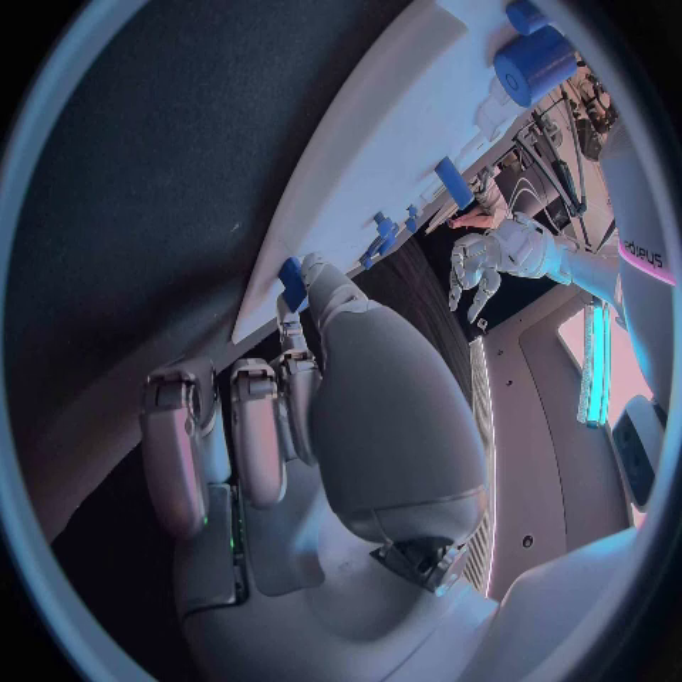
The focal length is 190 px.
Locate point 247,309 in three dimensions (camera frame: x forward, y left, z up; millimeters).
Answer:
(140, 69, 20)

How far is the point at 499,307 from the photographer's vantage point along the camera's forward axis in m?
2.39

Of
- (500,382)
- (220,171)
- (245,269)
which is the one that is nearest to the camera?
(220,171)

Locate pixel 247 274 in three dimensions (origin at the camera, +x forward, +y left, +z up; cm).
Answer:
(11.0, 5.5, 3.3)

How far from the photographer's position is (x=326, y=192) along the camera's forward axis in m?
0.08

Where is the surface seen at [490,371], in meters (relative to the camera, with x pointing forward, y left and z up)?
(1.977, -1.986, -0.316)

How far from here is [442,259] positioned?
8.552 ft

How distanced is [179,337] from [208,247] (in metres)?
0.06

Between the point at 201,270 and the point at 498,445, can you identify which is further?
the point at 498,445

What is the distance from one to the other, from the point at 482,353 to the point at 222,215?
3.22m

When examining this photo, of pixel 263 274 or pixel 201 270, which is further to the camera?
pixel 263 274

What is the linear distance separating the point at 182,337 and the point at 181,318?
0.75 inches

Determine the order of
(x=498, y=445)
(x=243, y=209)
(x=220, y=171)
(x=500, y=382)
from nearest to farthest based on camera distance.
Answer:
(x=220, y=171) < (x=243, y=209) < (x=498, y=445) < (x=500, y=382)

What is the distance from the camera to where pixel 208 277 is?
81 millimetres

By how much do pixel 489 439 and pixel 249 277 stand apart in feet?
6.79

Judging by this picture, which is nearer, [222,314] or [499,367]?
[222,314]

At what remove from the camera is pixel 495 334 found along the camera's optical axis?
2392mm

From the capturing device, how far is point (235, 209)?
0.06m

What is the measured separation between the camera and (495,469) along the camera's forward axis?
1.11 m

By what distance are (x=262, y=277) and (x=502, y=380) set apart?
8.434ft

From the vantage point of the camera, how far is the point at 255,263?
0.347 feet

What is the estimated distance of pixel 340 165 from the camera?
0.07 metres
